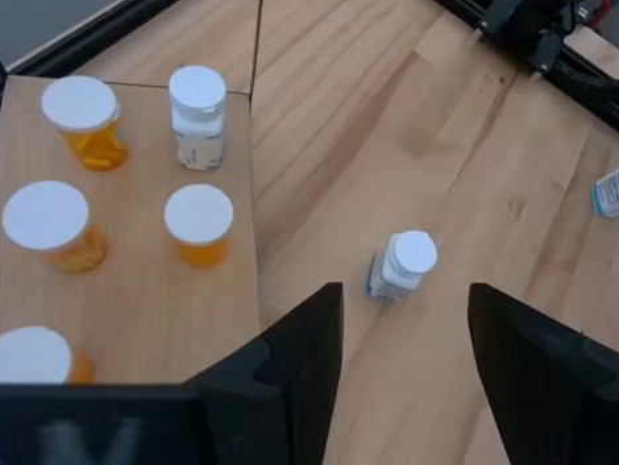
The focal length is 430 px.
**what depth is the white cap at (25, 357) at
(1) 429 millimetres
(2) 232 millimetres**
2

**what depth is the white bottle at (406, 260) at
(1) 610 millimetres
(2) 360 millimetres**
2

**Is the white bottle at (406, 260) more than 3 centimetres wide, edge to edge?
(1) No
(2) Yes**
2

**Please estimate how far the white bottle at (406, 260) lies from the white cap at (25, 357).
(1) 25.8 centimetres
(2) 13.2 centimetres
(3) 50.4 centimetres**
1

